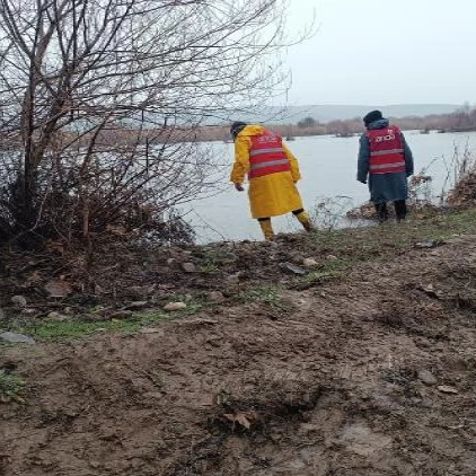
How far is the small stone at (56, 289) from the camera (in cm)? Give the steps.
Opposite edges: (44, 288), (72, 288)
Actual span ≈ 17.6 cm
Span in pixels = 72 - 44 = 28 px
Focal length ≈ 640 px
Depth = focal length × actual span / span in pixels = 640 × 17.6 / 28 = 402.3 cm
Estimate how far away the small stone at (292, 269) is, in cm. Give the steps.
Opposite edges: (279, 263), (305, 274)
Actual span ≈ 20.1 cm
Span in pixels = √((305 - 279)² + (274 - 263)²) = 28 px
Depth = focal length × actual span / span in pixels = 640 × 20.1 / 28 = 459.4 cm
